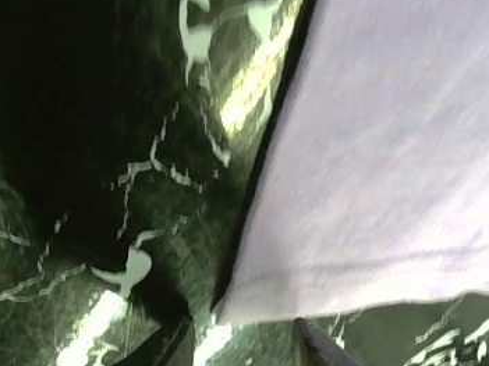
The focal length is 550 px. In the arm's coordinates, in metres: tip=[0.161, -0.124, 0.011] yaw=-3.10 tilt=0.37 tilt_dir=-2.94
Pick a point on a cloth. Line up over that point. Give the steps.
Cloth: pixel (481, 135)
Going straight down, the gripper lands at: (231, 316)
Offset right in the image ≈ 0.066 m
Offset up in the image ≈ 0.046 m
Image right, in the arm's axes = (cos(yaw), sin(yaw)) = (cos(-3.10), sin(-3.10)) = (-0.999, -0.042)
Image up, in the arm's axes = (-sin(yaw), cos(yaw)) = (0.042, -0.999)
Move = offset right · image right + offset up · image up = 0.066 · (-0.999, -0.042) + 0.046 · (0.042, -0.999) = (-0.064, -0.049) m
Target = tip + move = (0.161, -0.124) + (-0.064, -0.049) = (0.097, -0.173) m
Length of the move = √((-0.064)² + (-0.049)²) = 0.081 m
Already lined up (within 0.02 m)? 0.081 ≥ 0.02, so no
